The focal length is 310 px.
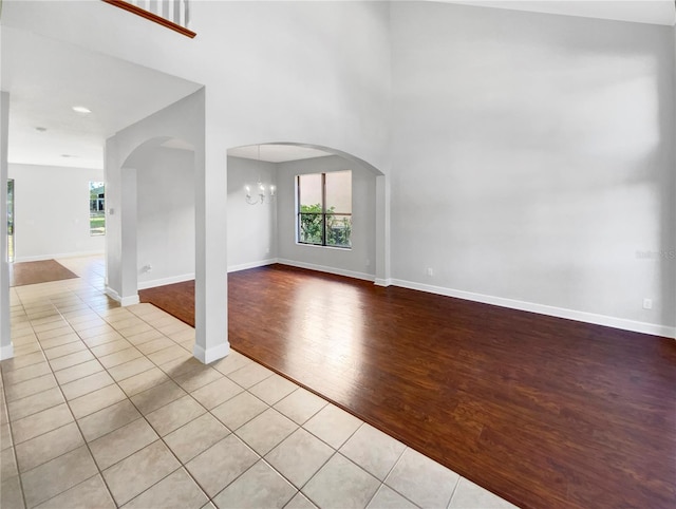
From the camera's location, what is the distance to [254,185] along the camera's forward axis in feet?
25.3

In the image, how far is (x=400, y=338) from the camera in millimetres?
3623

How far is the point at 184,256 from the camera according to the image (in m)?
6.38

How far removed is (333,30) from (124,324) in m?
4.92

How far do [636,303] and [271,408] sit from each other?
439cm

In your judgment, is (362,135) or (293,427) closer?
(293,427)

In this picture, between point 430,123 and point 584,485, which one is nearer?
point 584,485

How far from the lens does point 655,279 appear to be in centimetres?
363

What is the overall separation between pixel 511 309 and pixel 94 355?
5.29m

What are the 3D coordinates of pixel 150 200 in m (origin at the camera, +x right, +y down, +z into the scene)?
(-3.51, -1.02, 5.79)

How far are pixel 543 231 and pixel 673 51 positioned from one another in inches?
89.9

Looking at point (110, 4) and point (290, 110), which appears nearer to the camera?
point (110, 4)

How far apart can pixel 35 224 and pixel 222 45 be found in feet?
29.6

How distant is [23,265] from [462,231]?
10.4 m

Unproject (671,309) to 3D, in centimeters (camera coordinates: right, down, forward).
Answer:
(385, 64, 358)

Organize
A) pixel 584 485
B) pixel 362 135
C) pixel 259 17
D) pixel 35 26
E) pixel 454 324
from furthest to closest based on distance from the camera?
pixel 362 135 → pixel 454 324 → pixel 259 17 → pixel 35 26 → pixel 584 485

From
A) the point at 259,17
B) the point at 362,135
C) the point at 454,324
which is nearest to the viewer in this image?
the point at 259,17

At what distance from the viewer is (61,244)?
29.3 feet

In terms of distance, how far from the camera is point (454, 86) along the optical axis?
4.95 metres

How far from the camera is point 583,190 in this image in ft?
13.0

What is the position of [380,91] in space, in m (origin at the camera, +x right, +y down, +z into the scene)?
(0.75, -2.86, 5.43)

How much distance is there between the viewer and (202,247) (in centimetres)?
302

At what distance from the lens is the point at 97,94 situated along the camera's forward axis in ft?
10.1
